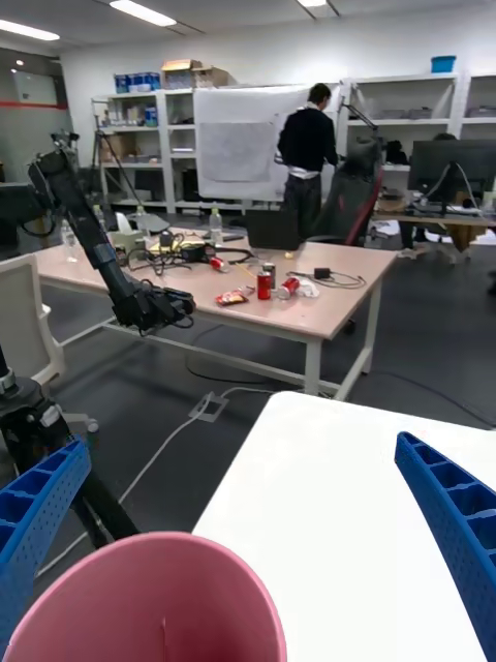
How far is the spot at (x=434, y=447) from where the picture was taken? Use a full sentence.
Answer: From the lens, the spot at (x=434, y=447) is about 69 centimetres away.
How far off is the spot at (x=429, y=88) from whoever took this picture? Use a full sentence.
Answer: In this image, the depth of the spot at (x=429, y=88) is roughly 534 centimetres.
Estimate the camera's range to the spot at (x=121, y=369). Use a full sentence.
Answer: The picture puts the spot at (x=121, y=369) at a depth of 254 centimetres.
